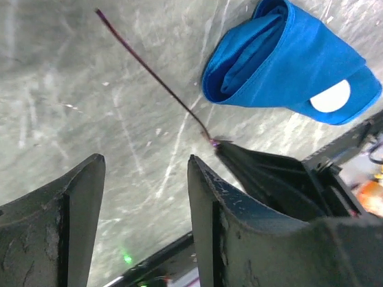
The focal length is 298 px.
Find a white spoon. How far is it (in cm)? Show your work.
Position in the image: (331, 95)
Opposite edges: (314, 108), (350, 89)
Size in pixels = sqrt((350 - 314)^2 + (108 - 89)^2) = 41 px
True size: about 4.5 cm
Distance from the camera = focal length * true size / size in pixels = 298 * 4.5 / 41 = 32.7 cm
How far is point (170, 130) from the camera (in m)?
0.255
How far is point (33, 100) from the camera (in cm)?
17.1
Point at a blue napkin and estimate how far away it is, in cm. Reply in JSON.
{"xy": [293, 61], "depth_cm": 25.4}
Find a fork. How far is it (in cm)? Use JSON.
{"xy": [155, 76], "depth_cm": 21.1}
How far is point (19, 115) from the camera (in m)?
0.171
